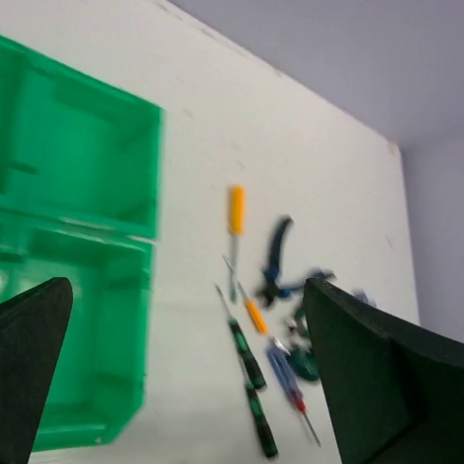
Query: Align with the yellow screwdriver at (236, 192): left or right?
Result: The yellow screwdriver at (236, 192)? right.
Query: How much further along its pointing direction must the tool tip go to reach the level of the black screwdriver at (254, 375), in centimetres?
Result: Close to 9.8cm.
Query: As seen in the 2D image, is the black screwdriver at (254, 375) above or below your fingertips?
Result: The black screwdriver at (254, 375) appears below the fingertips in the 2D image.
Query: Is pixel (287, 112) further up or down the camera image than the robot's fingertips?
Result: Pixel (287, 112) is further up in the camera image.
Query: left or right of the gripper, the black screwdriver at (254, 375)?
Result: Right, as far as I can tell.
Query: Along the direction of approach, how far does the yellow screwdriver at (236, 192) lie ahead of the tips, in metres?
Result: That'd be 0.306m.
